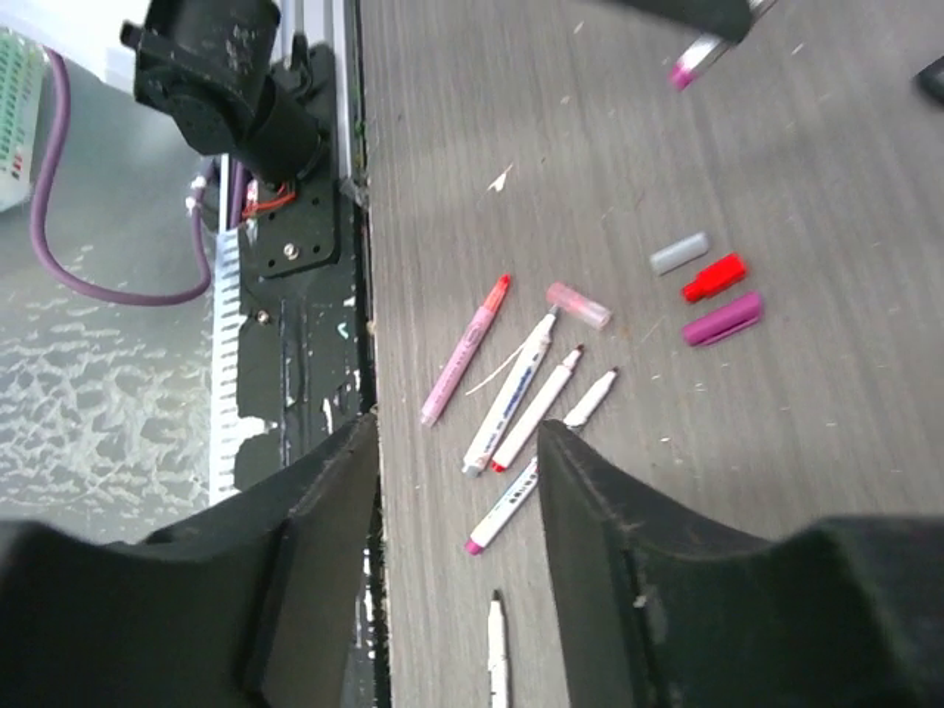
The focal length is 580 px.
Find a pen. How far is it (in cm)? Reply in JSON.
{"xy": [466, 347], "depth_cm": 35.8}
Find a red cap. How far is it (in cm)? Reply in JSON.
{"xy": [726, 272], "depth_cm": 30.7}
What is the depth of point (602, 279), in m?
0.34
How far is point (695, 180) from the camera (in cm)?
33.7
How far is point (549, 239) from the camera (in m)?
0.36
